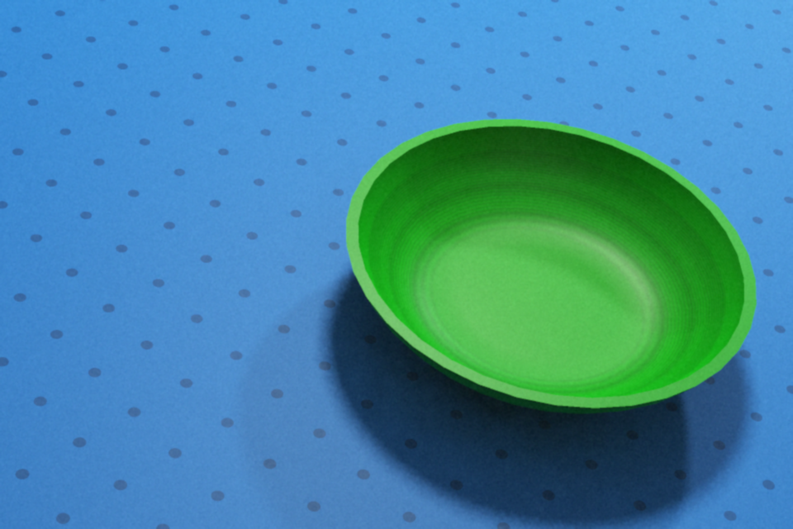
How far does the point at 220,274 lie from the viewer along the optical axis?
0.410m

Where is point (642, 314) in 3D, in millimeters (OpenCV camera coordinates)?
(62, 13, 416)

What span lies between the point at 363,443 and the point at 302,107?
0.123 m

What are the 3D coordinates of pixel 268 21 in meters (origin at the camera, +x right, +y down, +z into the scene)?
(-0.038, -0.072, 0.491)

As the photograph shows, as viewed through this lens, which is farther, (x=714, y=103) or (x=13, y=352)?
(x=714, y=103)

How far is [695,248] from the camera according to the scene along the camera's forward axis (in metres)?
0.422

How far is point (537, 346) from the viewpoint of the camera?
0.402 meters

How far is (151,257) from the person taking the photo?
411mm

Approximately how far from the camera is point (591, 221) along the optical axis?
436 millimetres

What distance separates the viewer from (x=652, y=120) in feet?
1.585

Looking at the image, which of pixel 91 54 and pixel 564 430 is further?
pixel 91 54

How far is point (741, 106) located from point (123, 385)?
0.709 ft

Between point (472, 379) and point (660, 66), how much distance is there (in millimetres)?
174

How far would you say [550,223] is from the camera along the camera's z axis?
43.5 cm

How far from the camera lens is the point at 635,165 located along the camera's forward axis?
0.435 m

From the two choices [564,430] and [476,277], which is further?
[476,277]

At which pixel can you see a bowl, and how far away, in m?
(550, 265), 0.424 m

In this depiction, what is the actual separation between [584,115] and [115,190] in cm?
14.0
